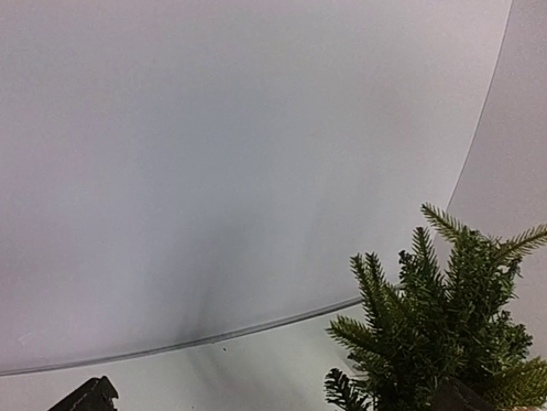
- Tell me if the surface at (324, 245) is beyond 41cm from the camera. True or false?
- true
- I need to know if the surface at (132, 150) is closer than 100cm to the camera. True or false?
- true
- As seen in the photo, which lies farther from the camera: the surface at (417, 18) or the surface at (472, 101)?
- the surface at (472, 101)
